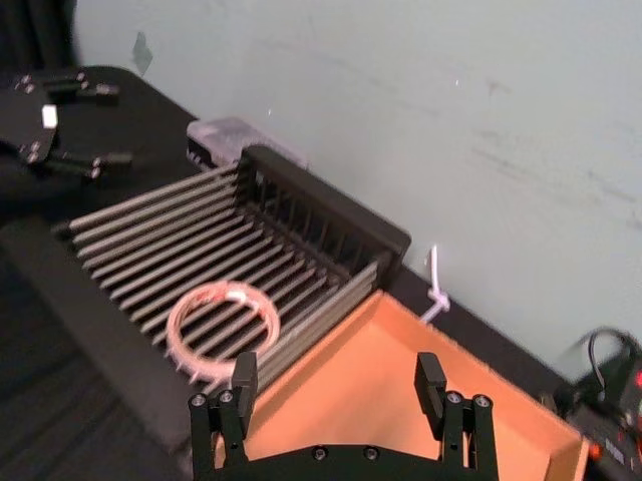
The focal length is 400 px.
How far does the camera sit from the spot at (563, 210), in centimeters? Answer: 34.6 cm
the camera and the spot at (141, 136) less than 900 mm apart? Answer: yes
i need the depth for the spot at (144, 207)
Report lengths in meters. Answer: 0.391 m
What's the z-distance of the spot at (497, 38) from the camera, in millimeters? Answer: 331 mm
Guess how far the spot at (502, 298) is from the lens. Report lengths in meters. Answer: 0.417 m
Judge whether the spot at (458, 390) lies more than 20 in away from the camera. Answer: no
